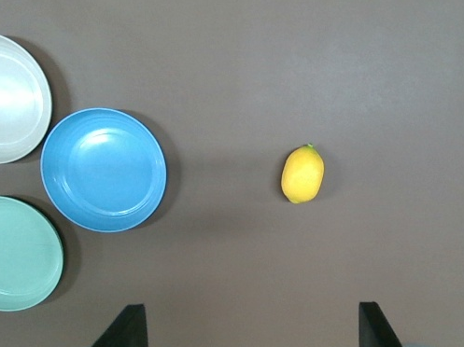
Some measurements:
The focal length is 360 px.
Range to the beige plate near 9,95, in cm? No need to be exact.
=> 57 cm
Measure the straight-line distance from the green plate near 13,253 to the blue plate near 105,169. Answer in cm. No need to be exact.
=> 22 cm
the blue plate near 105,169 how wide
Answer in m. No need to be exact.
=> 0.20 m
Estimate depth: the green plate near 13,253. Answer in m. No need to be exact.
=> 0.60 m
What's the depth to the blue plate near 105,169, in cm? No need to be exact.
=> 58 cm
